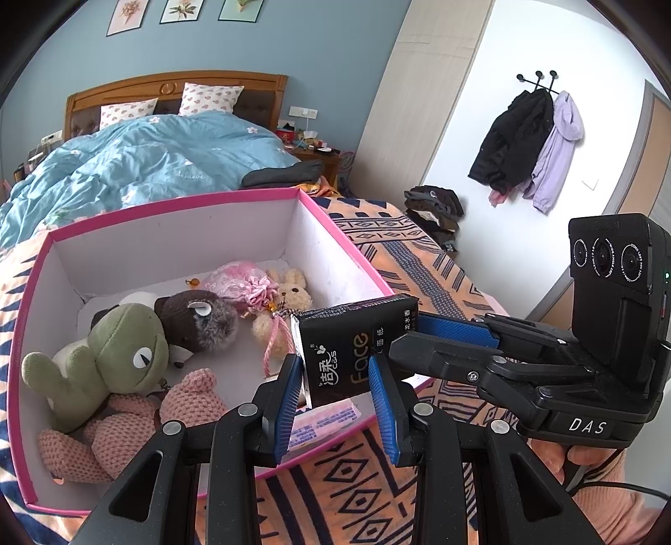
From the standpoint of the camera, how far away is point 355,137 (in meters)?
2.095

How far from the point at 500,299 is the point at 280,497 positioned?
158.2cm

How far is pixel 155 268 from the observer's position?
0.234 metres

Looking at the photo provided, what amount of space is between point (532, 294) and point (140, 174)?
189.5 cm

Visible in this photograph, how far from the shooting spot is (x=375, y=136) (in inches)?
77.11

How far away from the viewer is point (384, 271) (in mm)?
389

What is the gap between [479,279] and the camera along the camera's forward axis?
1452 mm

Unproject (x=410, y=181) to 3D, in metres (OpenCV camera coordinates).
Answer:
(0.562, -0.873, 1.785)

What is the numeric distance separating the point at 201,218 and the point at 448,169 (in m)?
1.714

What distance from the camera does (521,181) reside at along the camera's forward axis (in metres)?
0.937

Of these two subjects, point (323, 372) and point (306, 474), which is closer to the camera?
point (323, 372)

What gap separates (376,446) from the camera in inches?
8.13

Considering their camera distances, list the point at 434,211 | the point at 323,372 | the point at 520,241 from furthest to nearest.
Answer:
the point at 434,211
the point at 520,241
the point at 323,372

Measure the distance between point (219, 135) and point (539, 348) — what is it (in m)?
1.544

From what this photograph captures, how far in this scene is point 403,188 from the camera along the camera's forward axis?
186.2cm

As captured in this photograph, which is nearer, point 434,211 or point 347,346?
point 347,346

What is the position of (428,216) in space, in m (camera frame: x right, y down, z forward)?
(0.562, -0.485, 1.459)
